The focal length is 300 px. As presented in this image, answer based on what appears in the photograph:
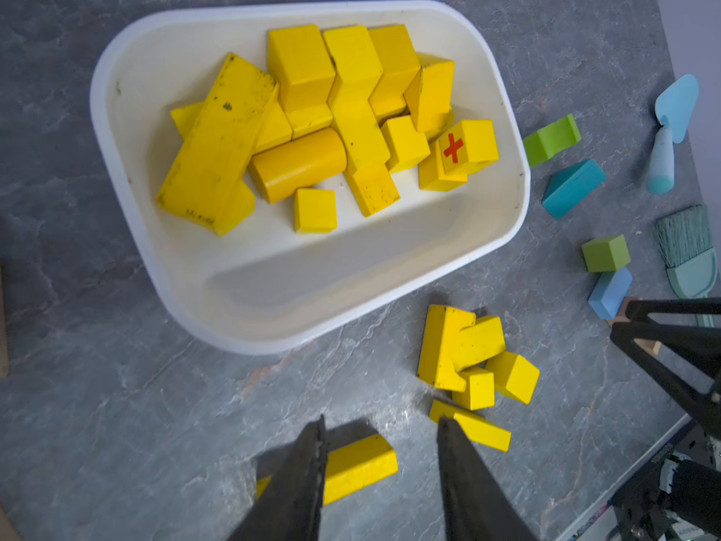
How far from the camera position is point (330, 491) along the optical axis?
19.4cm

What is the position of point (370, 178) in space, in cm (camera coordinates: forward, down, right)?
(22.9, -6.6, 0.8)

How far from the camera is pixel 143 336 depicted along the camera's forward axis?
0.635 feet

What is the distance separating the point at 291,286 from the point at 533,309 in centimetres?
24.0

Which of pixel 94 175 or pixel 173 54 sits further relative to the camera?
pixel 94 175

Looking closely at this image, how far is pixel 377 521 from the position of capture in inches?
9.26

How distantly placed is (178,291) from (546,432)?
0.339m

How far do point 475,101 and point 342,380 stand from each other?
22.8 cm

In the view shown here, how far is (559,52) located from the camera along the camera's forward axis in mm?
342

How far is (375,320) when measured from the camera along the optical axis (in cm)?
24.4

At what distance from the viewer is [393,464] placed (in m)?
0.210

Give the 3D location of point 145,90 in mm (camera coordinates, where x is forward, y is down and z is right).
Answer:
(160, -86, -109)

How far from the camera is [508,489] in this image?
27.5cm

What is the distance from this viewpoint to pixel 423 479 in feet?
0.819

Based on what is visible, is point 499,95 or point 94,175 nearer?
point 94,175

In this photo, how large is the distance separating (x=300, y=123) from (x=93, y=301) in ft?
0.521

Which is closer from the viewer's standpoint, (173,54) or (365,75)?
(173,54)
